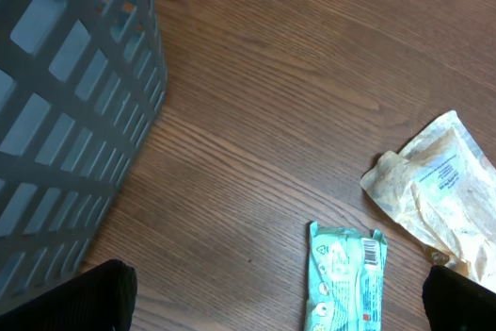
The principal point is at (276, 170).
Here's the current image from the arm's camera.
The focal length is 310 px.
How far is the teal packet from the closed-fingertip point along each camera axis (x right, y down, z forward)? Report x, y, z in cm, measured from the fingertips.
[6.9, 5.3, 20.0]
